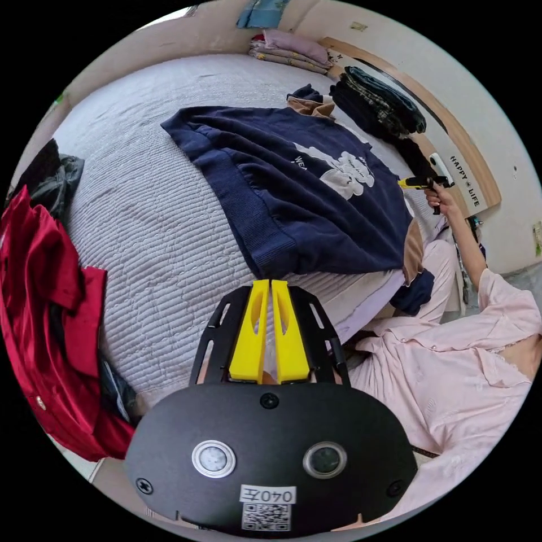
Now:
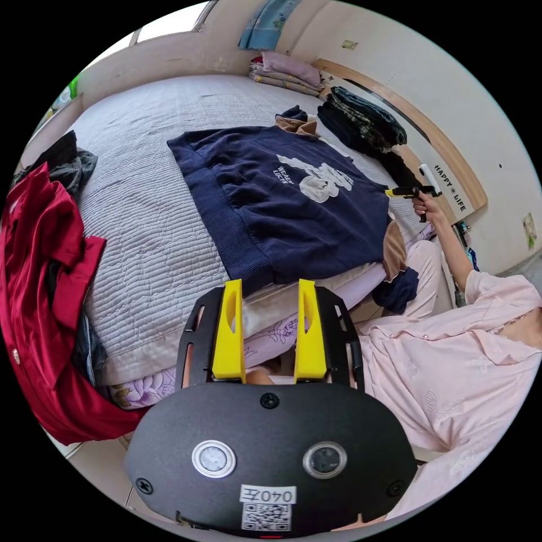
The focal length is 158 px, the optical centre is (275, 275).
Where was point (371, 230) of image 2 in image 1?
[393, 232]
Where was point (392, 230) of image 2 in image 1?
[412, 230]
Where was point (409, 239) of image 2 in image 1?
[426, 236]
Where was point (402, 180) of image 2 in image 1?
[418, 169]
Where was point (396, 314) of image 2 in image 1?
[409, 316]
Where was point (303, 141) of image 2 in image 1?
[320, 126]
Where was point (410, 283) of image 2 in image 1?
[426, 287]
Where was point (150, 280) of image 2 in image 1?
[168, 318]
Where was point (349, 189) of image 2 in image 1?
[370, 185]
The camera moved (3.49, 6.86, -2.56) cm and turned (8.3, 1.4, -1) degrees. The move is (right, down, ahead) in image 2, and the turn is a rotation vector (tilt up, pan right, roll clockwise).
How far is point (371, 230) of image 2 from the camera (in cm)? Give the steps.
In image 1: (393, 232)
Lens distortion: too large to triangulate
Depth by eye ≈ 36.4 cm
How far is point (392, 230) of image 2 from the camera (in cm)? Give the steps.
In image 1: (412, 230)
Lens distortion: too large to triangulate
Depth by eye ≈ 41.1 cm
